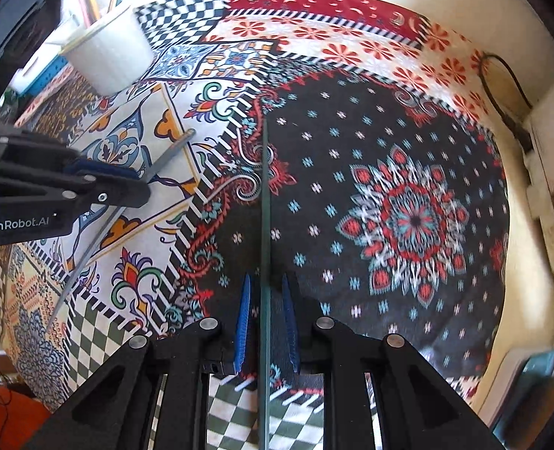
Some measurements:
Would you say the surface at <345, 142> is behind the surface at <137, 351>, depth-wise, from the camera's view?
Yes
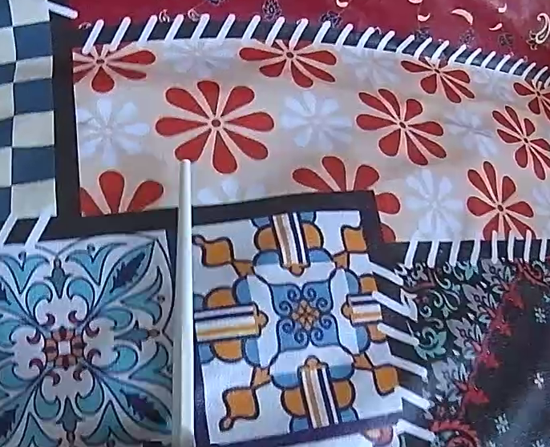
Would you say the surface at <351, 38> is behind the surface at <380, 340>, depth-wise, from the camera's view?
Yes
